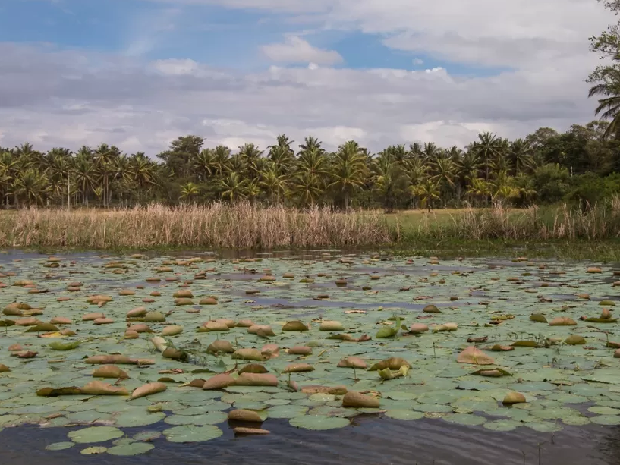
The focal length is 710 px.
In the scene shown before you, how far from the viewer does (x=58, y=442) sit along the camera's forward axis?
371 cm

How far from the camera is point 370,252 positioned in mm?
18481

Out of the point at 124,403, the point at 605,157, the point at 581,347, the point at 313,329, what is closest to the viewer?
the point at 124,403

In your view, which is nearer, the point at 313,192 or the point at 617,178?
the point at 617,178

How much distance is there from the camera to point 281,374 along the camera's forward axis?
4901mm

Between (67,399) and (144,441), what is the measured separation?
3.19ft

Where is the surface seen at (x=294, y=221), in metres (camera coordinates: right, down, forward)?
(-0.43, -0.33, 21.56)

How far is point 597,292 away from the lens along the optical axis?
29.4ft

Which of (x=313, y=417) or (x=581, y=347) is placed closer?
(x=313, y=417)

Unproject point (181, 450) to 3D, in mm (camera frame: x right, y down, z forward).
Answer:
(-638, 1091, 3603)

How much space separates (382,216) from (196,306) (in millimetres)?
15942

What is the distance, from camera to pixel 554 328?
626cm

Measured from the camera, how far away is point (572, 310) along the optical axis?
737 cm

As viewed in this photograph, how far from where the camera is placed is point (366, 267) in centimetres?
1373

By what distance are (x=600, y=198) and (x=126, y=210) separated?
19.6 m

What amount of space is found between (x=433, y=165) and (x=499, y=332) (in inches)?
2538

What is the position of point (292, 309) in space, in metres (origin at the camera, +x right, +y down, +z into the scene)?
(-0.19, 0.87, 8.10)

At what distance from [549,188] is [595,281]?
42208mm

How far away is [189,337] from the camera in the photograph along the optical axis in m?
6.36

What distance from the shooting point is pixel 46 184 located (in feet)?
250

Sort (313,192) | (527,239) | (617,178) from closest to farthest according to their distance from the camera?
(527,239) → (617,178) → (313,192)

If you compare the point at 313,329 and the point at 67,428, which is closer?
the point at 67,428

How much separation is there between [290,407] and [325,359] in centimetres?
117
